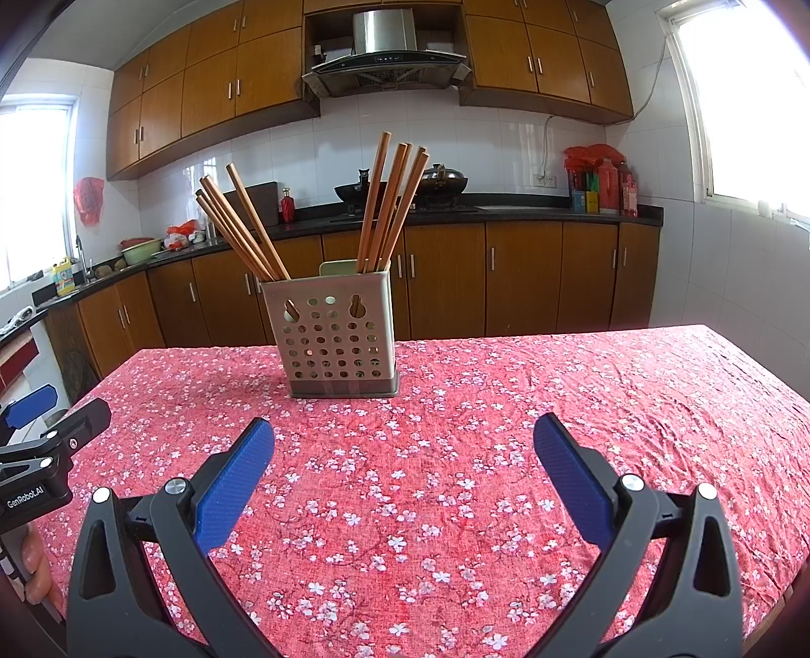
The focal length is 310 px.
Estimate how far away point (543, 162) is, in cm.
171.5
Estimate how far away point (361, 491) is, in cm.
22.2
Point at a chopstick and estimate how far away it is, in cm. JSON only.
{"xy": [420, 161], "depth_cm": 21.4}
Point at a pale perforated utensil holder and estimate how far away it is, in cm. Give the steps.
Location: (335, 353)
Edge pixels: (323, 263), (335, 397)
Size in pixels = sqrt((335 - 323)^2 + (397 - 263)^2) = 135 px
Real size ≈ 15.4 cm
Distance = focal length * real size / size in pixels = 310 * 15.4 / 135 = 35.4 cm
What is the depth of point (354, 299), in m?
0.299
